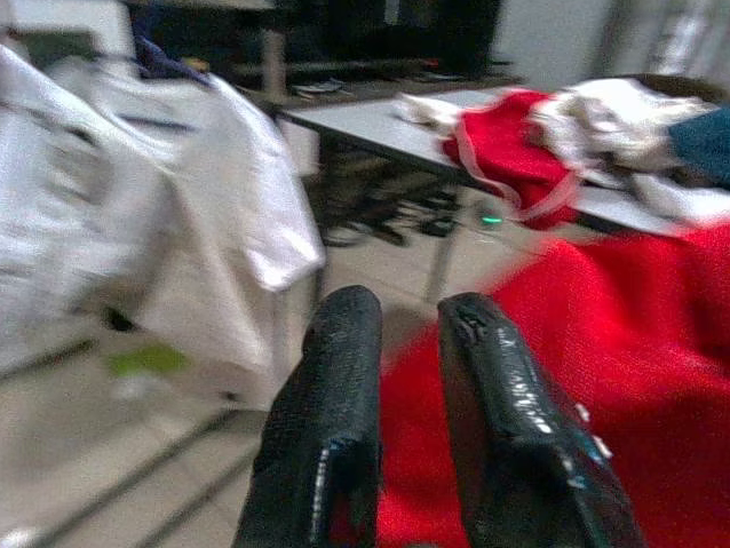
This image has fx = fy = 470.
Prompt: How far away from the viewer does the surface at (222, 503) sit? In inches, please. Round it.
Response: 36

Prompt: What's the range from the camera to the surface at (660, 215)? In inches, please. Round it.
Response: 23

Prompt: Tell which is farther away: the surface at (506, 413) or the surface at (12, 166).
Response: surface at (12, 166)

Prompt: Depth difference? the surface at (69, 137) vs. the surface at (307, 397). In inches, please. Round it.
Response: 16

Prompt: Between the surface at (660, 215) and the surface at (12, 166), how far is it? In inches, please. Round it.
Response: 29

